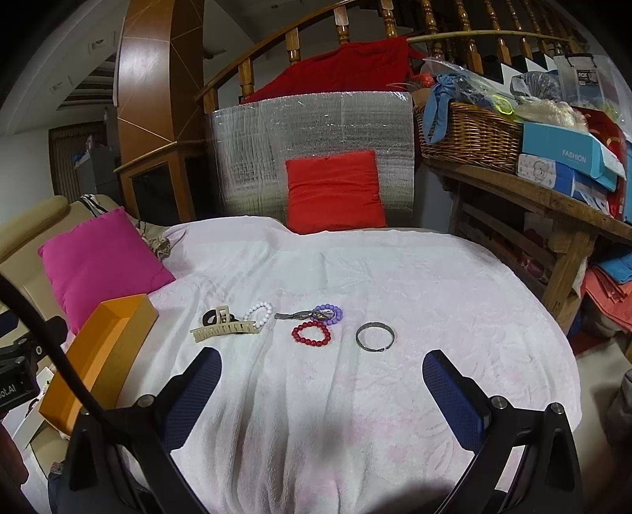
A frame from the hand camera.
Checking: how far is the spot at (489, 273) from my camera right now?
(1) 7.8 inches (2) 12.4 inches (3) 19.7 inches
(3) 19.7 inches
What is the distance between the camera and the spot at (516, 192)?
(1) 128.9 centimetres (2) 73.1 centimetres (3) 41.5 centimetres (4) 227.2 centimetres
(3) 41.5 centimetres
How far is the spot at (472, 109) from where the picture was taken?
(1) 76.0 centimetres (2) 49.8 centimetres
(2) 49.8 centimetres
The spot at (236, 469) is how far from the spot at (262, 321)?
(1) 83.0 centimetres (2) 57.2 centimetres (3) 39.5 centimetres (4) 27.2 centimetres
(4) 27.2 centimetres
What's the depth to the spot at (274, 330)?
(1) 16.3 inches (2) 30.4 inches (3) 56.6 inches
(1) 16.3 inches
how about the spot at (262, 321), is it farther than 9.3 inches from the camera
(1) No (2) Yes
(2) Yes
